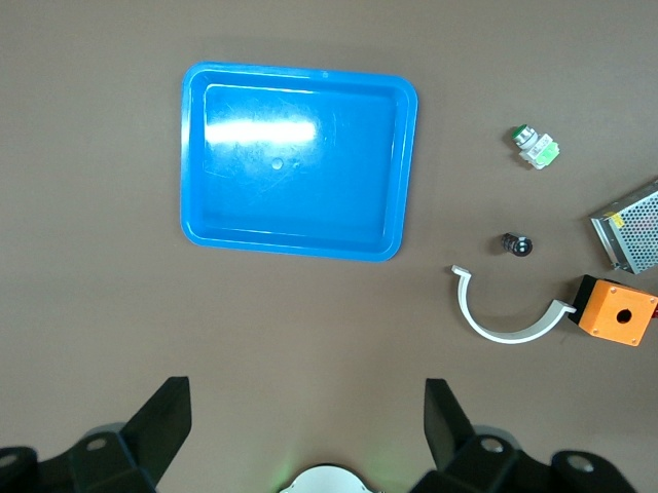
The green-and-white connector at (536,148) lies at roughly 55.3 cm from the camera.
The 3D distance between the green-and-white connector at (536,148) and point (147,184) comes to 57.8 cm.
From where the picture was taken, the blue tray at (299,247) is about 60.0 cm away.
Of the capacitor at (518,243) and point (97,402), the one in front from the camera's view is the capacitor at (518,243).
Along the camera's viewing axis, point (185,363) is 67.9 cm out.
By my estimate, point (278,279) is 64.1 cm from the camera.
